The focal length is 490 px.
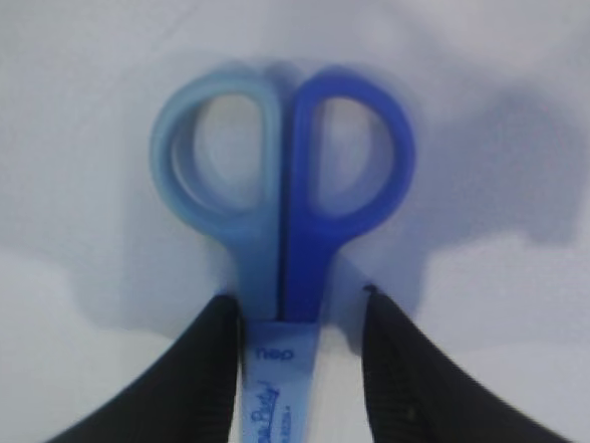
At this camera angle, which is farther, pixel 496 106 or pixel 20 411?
pixel 20 411

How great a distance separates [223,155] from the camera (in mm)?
96

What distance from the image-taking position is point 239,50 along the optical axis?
87mm

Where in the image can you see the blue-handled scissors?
(282, 210)

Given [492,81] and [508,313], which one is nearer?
[492,81]

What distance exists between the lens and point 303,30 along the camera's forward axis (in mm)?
86

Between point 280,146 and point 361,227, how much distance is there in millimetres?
23

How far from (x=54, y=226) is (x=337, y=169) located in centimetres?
5.9

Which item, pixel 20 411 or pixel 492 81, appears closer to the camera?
pixel 492 81

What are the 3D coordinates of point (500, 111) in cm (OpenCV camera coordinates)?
(3.9, -2.1, 9.3)

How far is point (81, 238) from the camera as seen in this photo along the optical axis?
0.104 meters

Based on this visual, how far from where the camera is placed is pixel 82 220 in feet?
0.334

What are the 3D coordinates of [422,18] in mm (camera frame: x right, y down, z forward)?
(22, -35, 86)

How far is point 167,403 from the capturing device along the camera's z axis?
0.249 feet

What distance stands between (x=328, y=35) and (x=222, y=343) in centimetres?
6.2

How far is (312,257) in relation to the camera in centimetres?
10.0

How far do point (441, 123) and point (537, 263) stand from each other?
0.039 meters

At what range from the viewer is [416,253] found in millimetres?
106
